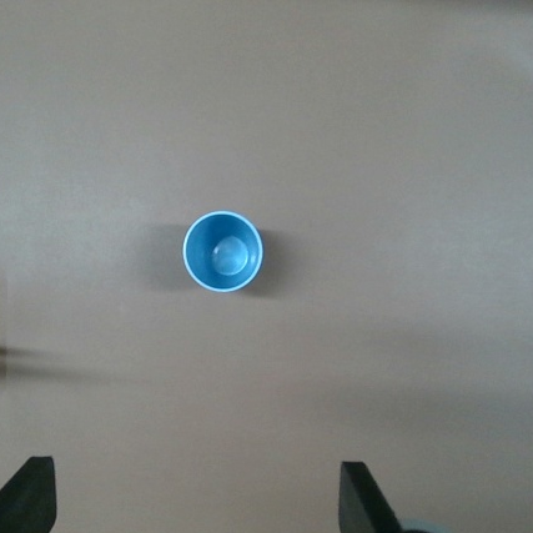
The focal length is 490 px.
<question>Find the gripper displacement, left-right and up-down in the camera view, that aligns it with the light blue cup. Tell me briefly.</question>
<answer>Slide 0.3 cm to the right and 9.5 cm up.</answer>
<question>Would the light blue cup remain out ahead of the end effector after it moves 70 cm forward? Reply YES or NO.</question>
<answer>NO</answer>
